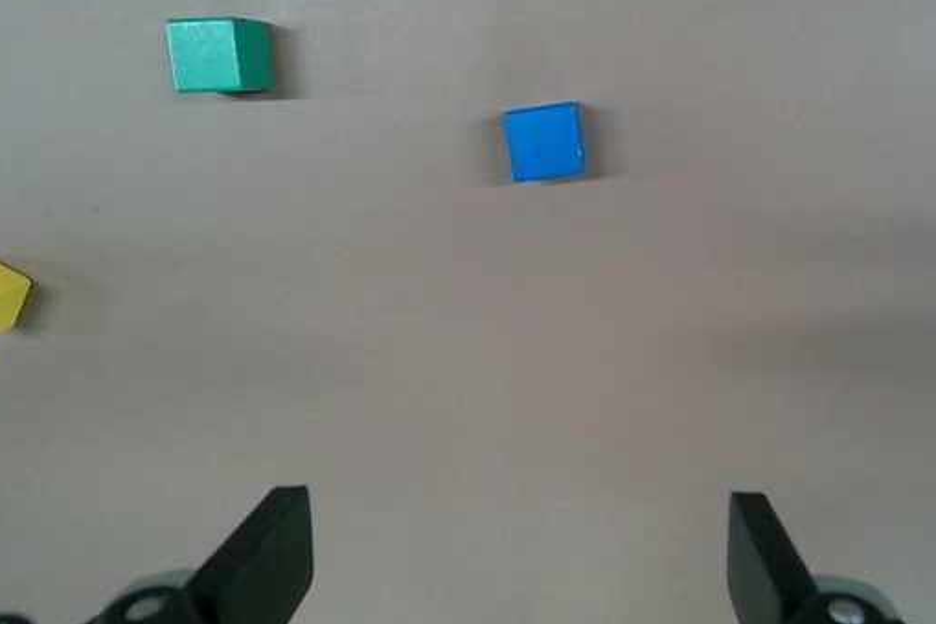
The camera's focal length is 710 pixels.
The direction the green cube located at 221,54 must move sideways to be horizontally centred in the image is right.
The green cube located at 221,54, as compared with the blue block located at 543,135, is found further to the left in the image.
